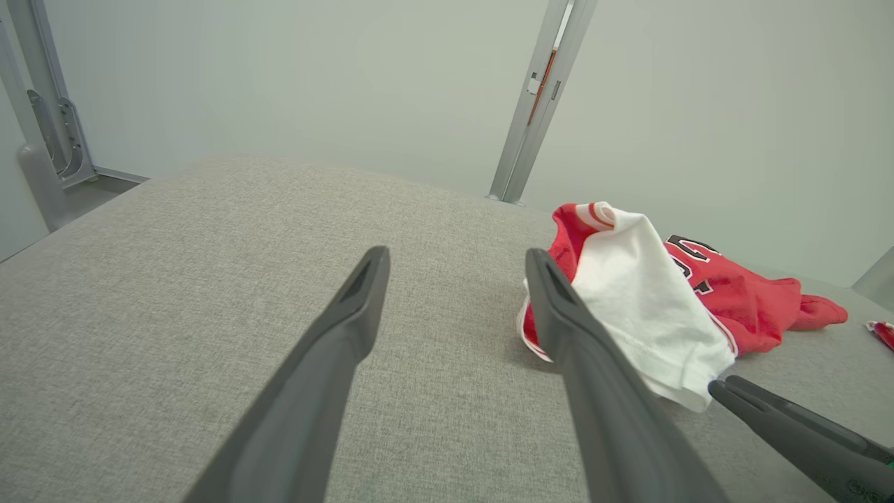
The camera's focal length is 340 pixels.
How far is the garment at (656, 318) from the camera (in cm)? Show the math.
Actual span: about 14.1 cm
Opposite edges: (576, 205), (707, 389)
Apparent span = sqrt((707 - 576)^2 + (389 - 205)^2) = 226 px
Depth = focal length * actual span / apparent span = 340 * 14.1 / 226 = 21.2 cm
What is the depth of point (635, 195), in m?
0.747
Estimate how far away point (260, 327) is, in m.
0.213
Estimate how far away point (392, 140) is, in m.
0.729
